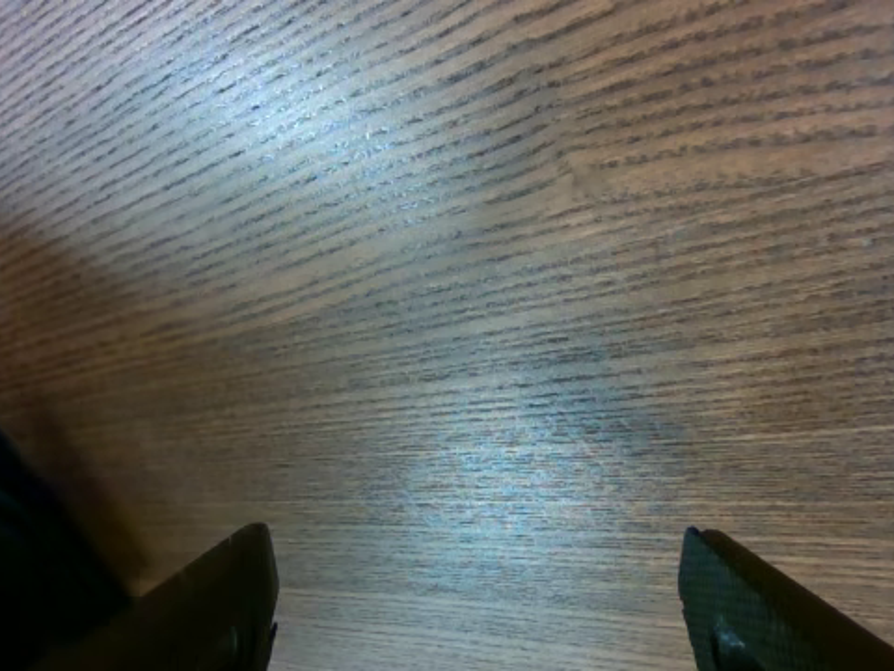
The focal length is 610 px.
the dark fabric at pixel (10, 588) fingertip range: 20.3 centimetres
